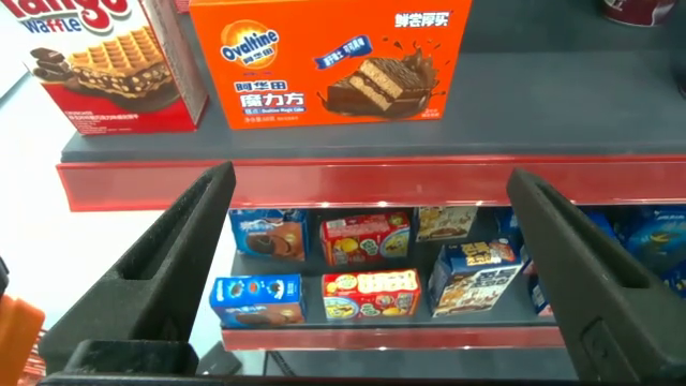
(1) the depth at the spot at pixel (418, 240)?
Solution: Close to 0.600 m.
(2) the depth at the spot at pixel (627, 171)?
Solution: Close to 0.241 m.
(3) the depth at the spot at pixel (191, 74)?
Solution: Close to 0.242 m.
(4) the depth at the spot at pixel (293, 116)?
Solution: Close to 0.253 m.
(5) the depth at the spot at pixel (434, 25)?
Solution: Close to 0.203 m.
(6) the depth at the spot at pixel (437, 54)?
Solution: Close to 0.216 m.
